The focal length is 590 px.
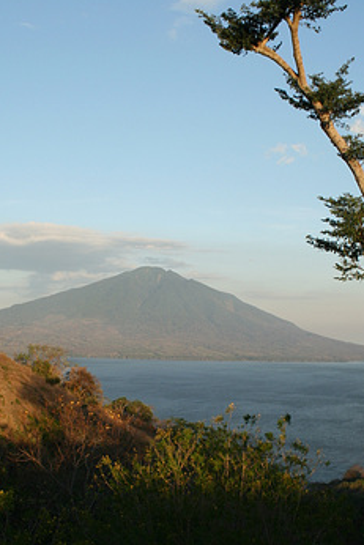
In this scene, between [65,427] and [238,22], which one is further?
[65,427]

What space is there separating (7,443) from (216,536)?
11.6 m

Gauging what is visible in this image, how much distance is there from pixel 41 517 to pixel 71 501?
4785 mm

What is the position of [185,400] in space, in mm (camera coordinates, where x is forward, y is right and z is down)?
(79053, 430, 17567)

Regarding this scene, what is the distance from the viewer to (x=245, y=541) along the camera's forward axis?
6087 mm

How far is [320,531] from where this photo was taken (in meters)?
7.13

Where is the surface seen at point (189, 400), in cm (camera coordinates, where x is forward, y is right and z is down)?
(7905, 107, 1757)

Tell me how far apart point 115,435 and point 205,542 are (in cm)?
1382

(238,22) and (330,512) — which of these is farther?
(238,22)

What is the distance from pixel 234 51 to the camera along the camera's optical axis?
1166cm

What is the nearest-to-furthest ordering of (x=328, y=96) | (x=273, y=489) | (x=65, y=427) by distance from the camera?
(x=273, y=489)
(x=328, y=96)
(x=65, y=427)

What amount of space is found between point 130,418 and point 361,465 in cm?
2176

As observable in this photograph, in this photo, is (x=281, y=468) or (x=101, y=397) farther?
(x=101, y=397)

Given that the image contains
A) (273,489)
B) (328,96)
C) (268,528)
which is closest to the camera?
(268,528)

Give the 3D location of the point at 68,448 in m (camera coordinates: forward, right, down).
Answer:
(15.86, -3.11, 4.83)

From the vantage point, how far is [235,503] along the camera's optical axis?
23.5 ft

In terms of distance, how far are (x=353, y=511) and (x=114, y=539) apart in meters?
4.38

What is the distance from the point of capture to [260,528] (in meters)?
6.69

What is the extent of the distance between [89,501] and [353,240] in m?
7.87

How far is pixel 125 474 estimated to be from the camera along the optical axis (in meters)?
8.08

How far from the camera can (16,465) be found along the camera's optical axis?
1539 cm

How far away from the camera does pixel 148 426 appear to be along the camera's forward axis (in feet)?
86.0

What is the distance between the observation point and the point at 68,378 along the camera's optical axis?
84.6 feet
